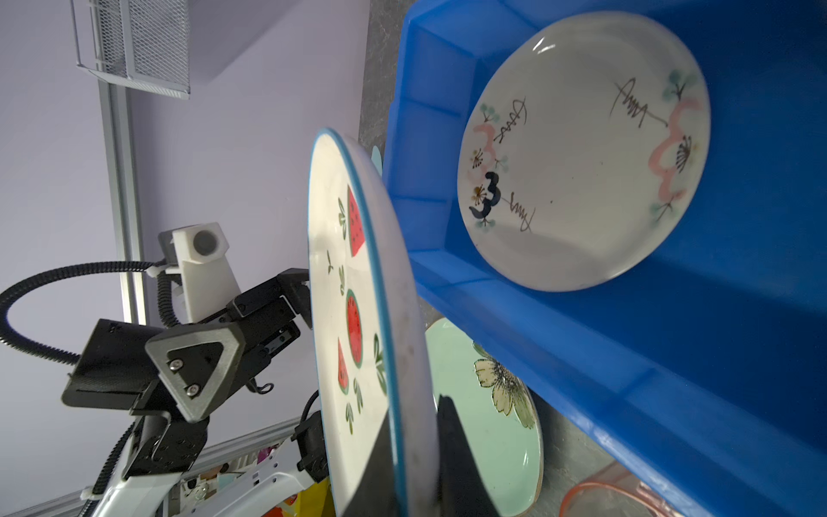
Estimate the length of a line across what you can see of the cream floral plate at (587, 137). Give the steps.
Actual size ≈ 19.2 cm
Edge pixels: (480, 96), (687, 205)
Size in pixels = √((687 − 480)² + (205 − 96)²) = 234 px
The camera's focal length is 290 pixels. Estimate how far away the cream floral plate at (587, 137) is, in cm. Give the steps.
Distance from the camera = focal length × actual size ÷ size in pixels = 290 × 19.2 ÷ 234 = 23.8 cm
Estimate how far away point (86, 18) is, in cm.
35.6
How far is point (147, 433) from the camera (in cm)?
28.6
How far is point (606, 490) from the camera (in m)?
0.15
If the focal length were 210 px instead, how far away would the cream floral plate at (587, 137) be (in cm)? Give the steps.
Distance from the camera = focal length × actual size ÷ size in pixels = 210 × 19.2 ÷ 234 = 17.2 cm
